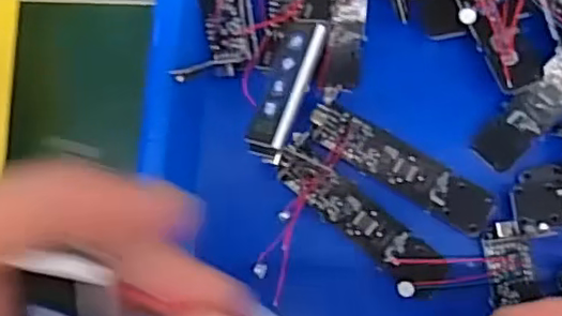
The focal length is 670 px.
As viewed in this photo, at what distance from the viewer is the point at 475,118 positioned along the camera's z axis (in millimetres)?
278

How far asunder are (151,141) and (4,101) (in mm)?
60

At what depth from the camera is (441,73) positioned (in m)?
0.28

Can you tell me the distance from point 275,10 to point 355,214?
0.09 metres

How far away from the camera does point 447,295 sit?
263mm

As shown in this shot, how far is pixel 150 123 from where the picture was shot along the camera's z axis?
25.8cm

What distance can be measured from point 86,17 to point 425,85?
167 mm

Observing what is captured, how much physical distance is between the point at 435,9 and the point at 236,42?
0.08 metres

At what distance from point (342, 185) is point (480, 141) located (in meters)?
0.06

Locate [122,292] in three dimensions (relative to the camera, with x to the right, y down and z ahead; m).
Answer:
(-0.029, 0.025, 0.125)

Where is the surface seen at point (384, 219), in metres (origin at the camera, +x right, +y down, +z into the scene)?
(0.042, 0.024, 0.269)

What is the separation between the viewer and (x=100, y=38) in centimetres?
33.2

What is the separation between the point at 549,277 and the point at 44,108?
24.4 cm

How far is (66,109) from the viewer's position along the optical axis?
33.3 cm

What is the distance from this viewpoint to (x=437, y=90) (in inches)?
11.13

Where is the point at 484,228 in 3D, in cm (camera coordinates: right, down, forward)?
(8.1, 2.8, 26.6)

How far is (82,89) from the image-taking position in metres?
0.33

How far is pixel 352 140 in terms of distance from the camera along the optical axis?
27.4 centimetres
